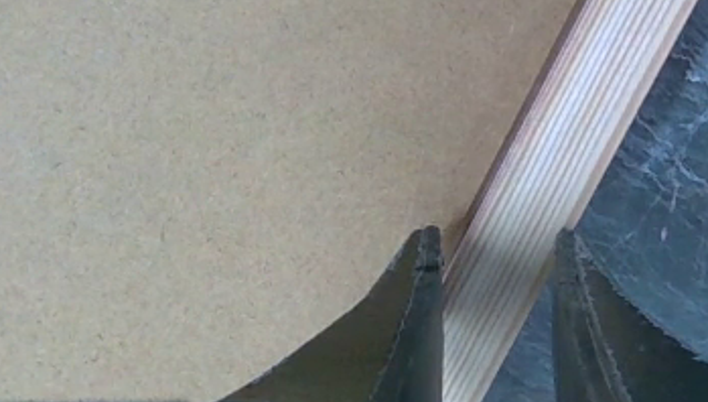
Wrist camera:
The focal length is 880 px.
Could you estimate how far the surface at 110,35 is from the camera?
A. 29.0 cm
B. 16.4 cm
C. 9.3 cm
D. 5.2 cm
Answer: B. 16.4 cm
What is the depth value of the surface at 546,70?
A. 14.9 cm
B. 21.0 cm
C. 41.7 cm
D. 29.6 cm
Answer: A. 14.9 cm
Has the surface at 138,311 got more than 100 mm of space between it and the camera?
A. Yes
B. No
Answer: A. Yes
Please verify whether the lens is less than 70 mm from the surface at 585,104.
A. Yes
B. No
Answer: B. No
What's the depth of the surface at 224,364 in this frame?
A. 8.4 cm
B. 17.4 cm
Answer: B. 17.4 cm
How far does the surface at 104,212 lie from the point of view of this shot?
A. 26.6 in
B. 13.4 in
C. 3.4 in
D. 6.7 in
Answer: D. 6.7 in
